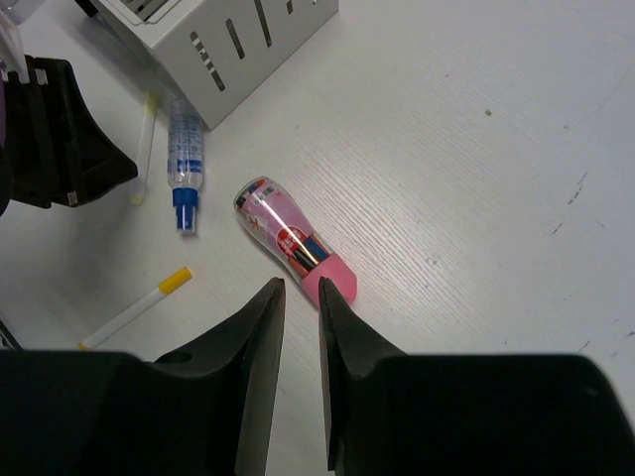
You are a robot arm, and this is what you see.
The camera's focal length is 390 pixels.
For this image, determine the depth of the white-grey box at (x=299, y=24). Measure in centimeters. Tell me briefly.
Roughly 37.6 cm.
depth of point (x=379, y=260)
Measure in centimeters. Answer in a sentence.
It's about 35.8 cm away.
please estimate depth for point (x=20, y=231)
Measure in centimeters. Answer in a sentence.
I'd say 39.2 cm.
